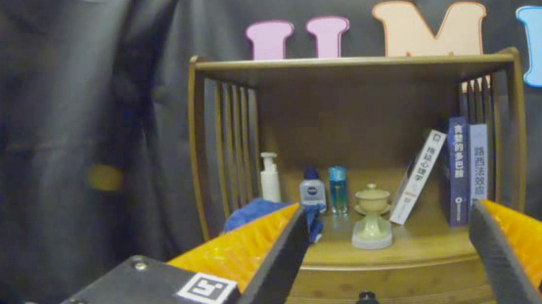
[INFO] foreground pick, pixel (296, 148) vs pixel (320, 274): Pixel (320, 274).
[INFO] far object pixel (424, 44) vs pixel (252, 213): Pixel (424, 44).
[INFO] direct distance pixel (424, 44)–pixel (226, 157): 62.6 cm.
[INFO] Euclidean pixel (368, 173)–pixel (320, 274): 39.0 cm.
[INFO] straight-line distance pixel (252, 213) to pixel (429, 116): 51.6 cm.
